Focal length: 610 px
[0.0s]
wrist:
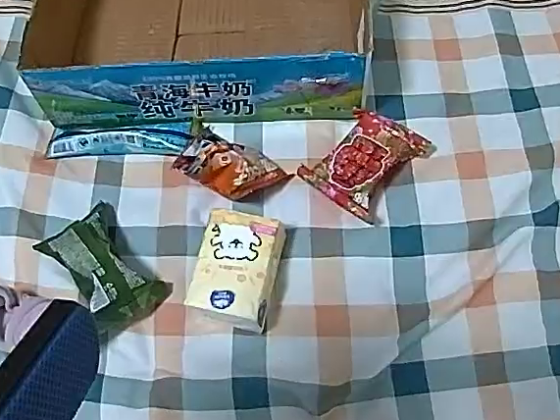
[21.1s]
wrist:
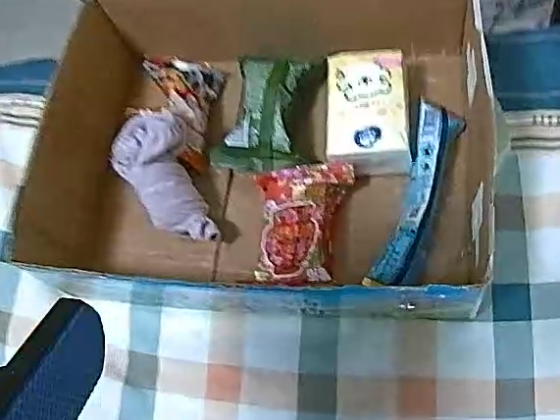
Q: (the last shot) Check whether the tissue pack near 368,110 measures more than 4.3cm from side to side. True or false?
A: True.
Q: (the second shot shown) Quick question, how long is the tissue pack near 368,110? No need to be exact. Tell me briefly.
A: 10cm, roughly.
